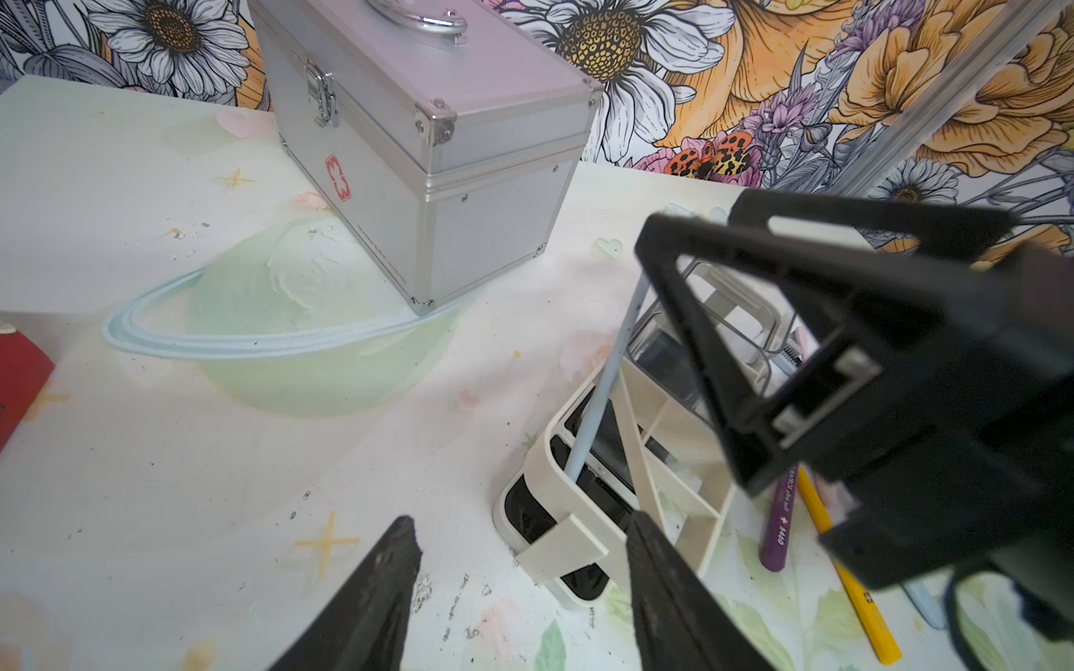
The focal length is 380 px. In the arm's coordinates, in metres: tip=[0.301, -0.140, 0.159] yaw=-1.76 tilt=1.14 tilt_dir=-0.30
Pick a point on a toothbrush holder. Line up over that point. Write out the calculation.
Toothbrush holder: pixel (538, 465)
Going straight down, the gripper lands at: (459, 594)
Error right in the image ≈ 0.021 m
Error up in the image ≈ 0.040 m
Image right, in the arm's axes = (cos(yaw), sin(yaw)) = (cos(-1.76), sin(-1.76)) = (-0.188, -0.982)
Image up, in the arm's axes = (-sin(yaw), cos(yaw)) = (0.982, -0.188)
Move = error right × image right + error up × image up = 0.021 × (-0.188, -0.982) + 0.040 × (0.982, -0.188) = (0.035, -0.028) m
Target = tip + move = (0.301, -0.140) + (0.035, -0.028) = (0.336, -0.168) m
Length of the move = √(0.035² + (-0.028)²) = 0.045 m
Lined up before moving (within 0.02 m)? 0.045 ≥ 0.02, so no
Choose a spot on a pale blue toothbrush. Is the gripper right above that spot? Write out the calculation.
Pale blue toothbrush: pixel (605, 384)
Going straight down, the gripper lands at: (459, 594)
Error right in the image ≈ 0.051 m
Error up in the image ≈ 0.073 m
Image right, in the arm's axes = (cos(yaw), sin(yaw)) = (cos(-1.76), sin(-1.76)) = (-0.188, -0.982)
Image up, in the arm's axes = (-sin(yaw), cos(yaw)) = (0.982, -0.188)
Move = error right × image right + error up × image up = 0.051 × (-0.188, -0.982) + 0.073 × (0.982, -0.188) = (0.062, -0.064) m
Target = tip + move = (0.301, -0.140) + (0.062, -0.064) = (0.363, -0.204) m
Length of the move = √(0.062² + (-0.064)²) = 0.089 m
Lined up (within 0.02 m)? 0.089 ≥ 0.02, so no
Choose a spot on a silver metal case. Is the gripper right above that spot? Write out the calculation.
Silver metal case: pixel (443, 174)
Going straight down, the gripper lands at: (459, 594)
Error right in the image ≈ -0.043 m
Error up in the image ≈ 0.187 m
Image right, in the arm's axes = (cos(yaw), sin(yaw)) = (cos(-1.76), sin(-1.76)) = (-0.188, -0.982)
Image up, in the arm's axes = (-sin(yaw), cos(yaw)) = (0.982, -0.188)
Move = error right × image right + error up × image up = -0.043 × (-0.188, -0.982) + 0.187 × (0.982, -0.188) = (0.192, 0.007) m
Target = tip + move = (0.301, -0.140) + (0.192, 0.007) = (0.493, -0.133) m
Length of the move = √(0.192² + 0.007²) = 0.192 m
Lined up (within 0.02 m)? 0.192 ≥ 0.02, so no
